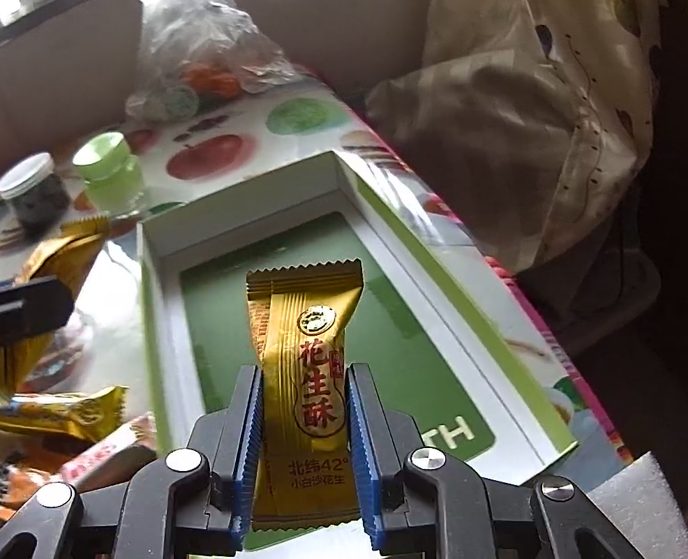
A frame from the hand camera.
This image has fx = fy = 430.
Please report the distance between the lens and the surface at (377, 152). 34.9 cm.
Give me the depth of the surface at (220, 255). 27.9 cm.
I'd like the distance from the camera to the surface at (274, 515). 10.4 cm.
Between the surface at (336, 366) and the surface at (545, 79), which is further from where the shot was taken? The surface at (545, 79).
